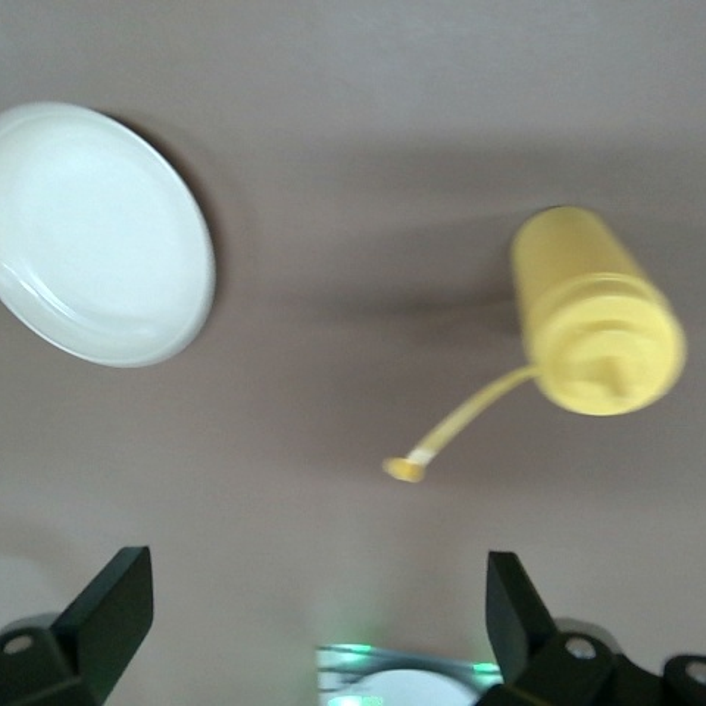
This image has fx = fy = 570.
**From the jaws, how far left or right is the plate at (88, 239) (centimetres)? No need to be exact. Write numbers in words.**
twenty centimetres to the left

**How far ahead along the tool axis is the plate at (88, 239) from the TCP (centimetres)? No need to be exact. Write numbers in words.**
thirty centimetres

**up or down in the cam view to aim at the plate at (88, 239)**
up

